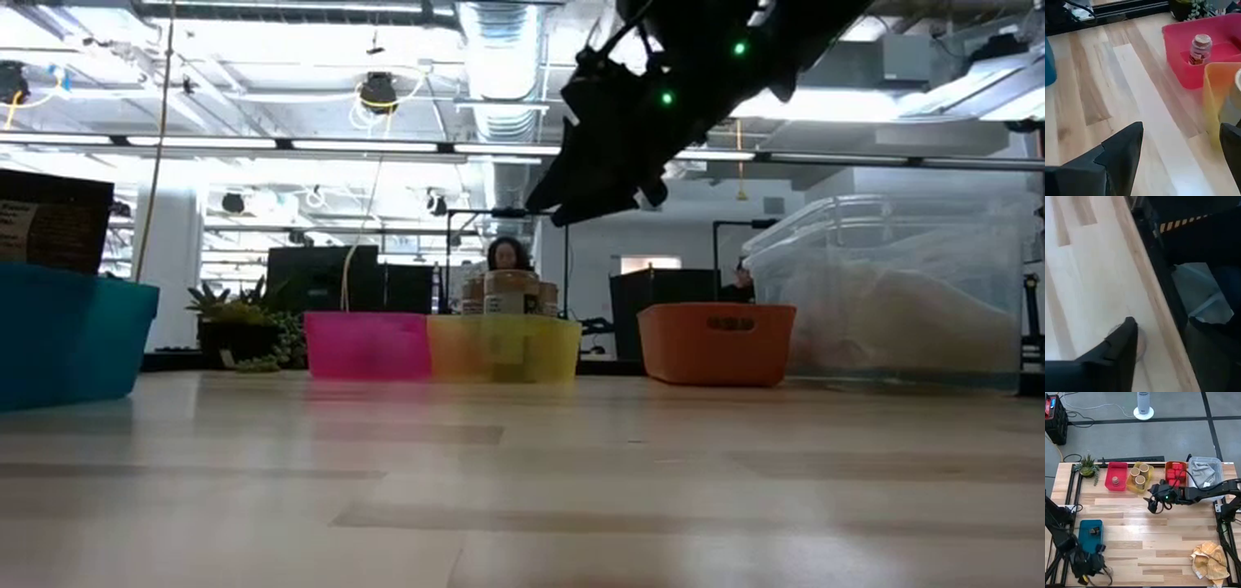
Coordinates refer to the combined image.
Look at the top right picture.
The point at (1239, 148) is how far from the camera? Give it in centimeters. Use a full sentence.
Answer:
The depth of the point at (1239, 148) is 8 cm.
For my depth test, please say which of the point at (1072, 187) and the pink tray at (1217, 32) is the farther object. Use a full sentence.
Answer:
In terms of distance to the camera, between the point at (1072, 187) and the pink tray at (1217, 32) the larger belongs to the pink tray at (1217, 32).
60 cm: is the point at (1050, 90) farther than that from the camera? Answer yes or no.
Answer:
no
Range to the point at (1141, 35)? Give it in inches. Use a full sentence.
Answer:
The point at (1141, 35) is at a depth of 18 in.
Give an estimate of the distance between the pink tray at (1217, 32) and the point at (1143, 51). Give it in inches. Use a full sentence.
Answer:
A string stretched from the pink tray at (1217, 32) to the point at (1143, 51) would measure 7 in.
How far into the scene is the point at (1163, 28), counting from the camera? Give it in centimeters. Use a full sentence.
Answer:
In this image, the depth of the point at (1163, 28) is roughly 34 cm.
